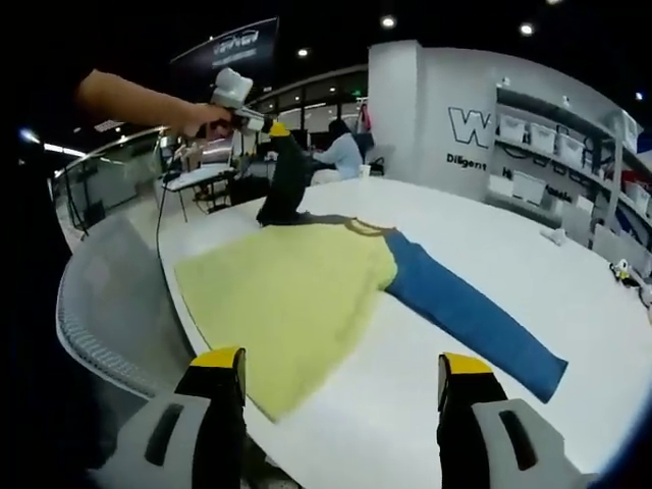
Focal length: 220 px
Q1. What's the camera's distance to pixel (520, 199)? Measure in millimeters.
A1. About 1480mm.

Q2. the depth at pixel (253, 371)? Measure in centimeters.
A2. Its depth is about 19.0cm.

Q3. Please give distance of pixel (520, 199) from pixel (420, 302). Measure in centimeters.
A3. 211.8cm

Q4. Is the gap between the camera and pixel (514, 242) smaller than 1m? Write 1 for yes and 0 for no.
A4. 1

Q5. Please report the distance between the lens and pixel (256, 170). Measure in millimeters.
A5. Approximately 2632mm.

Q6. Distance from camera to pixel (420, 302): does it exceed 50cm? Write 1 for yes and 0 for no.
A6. 0

